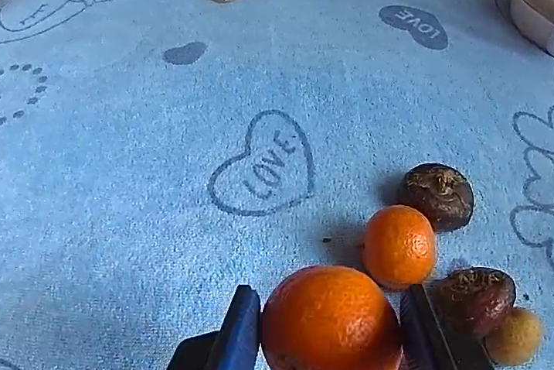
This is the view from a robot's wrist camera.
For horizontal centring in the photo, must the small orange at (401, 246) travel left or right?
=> Left
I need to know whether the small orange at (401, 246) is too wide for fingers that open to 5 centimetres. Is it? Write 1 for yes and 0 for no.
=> 0
